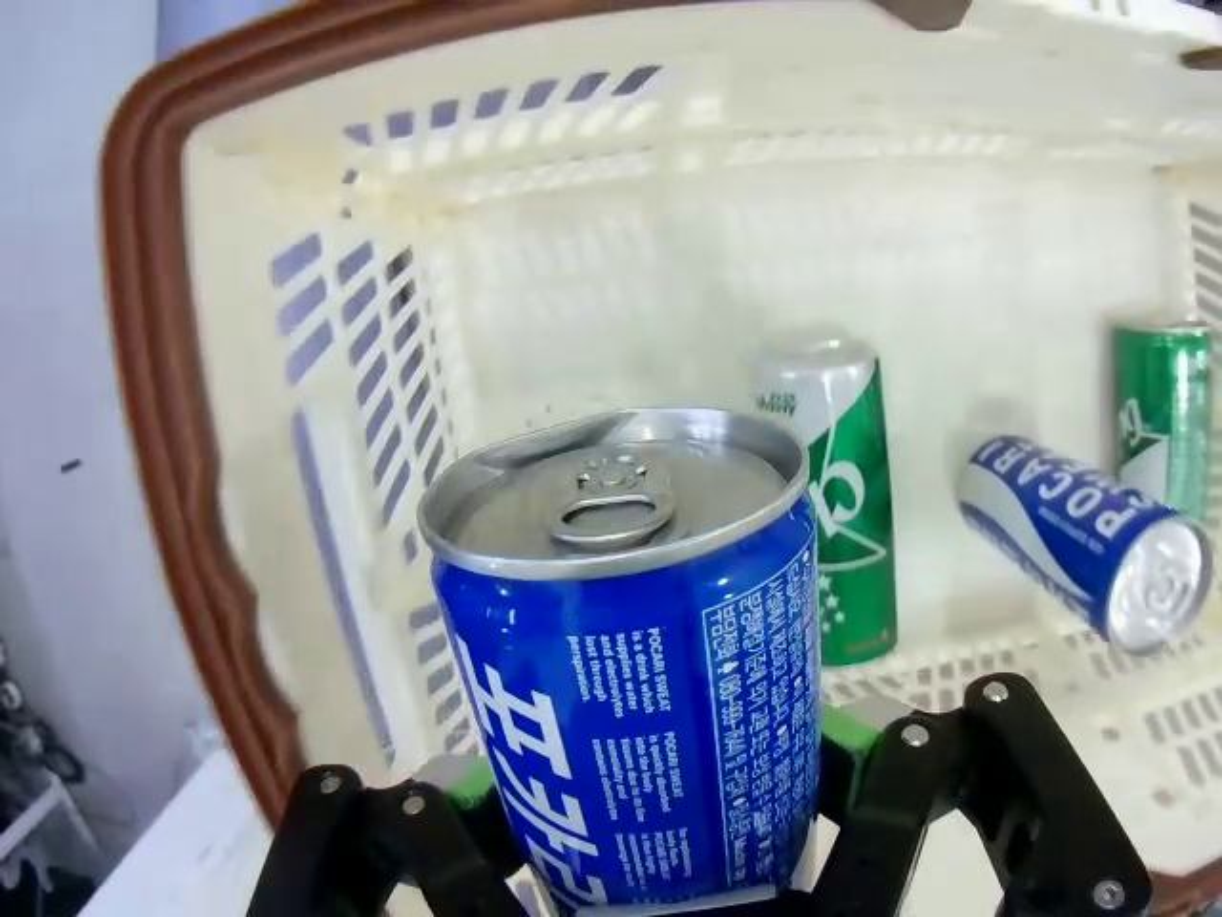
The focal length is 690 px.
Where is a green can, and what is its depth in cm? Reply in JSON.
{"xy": [816, 381], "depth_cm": 25.0}
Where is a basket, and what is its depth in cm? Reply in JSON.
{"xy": [413, 234], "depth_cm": 24.4}
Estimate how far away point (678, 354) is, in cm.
29.7
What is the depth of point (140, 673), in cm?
154.1
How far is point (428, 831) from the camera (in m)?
0.09
